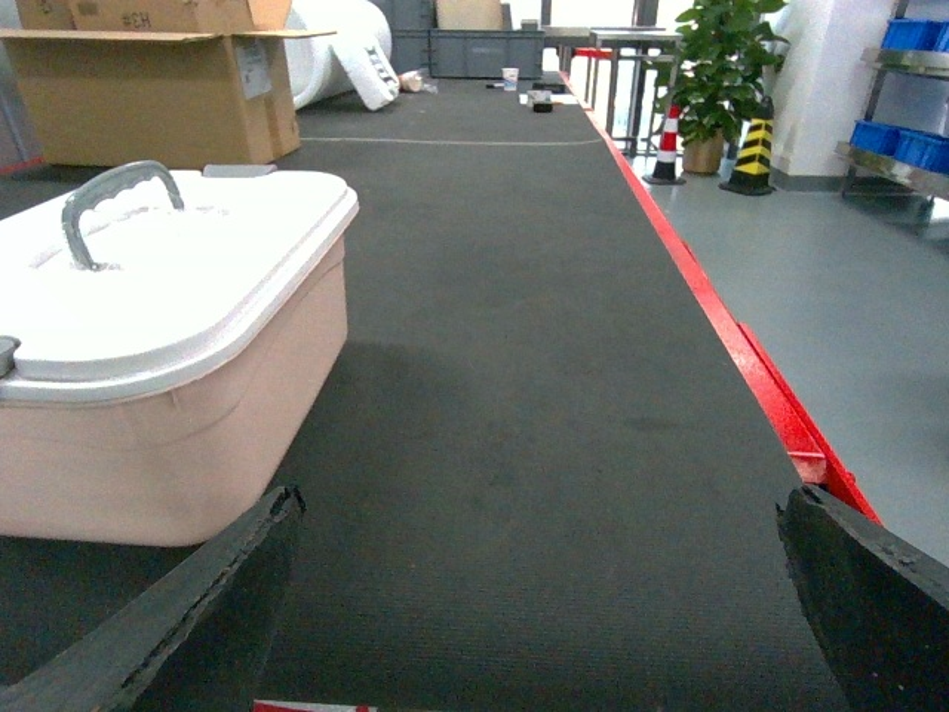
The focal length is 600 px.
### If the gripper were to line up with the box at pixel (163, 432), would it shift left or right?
left

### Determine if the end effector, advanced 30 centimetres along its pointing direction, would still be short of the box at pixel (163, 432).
No.

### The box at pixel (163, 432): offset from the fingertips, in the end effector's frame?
Left 17.0 centimetres, down 10.4 centimetres and forward 15.8 centimetres.

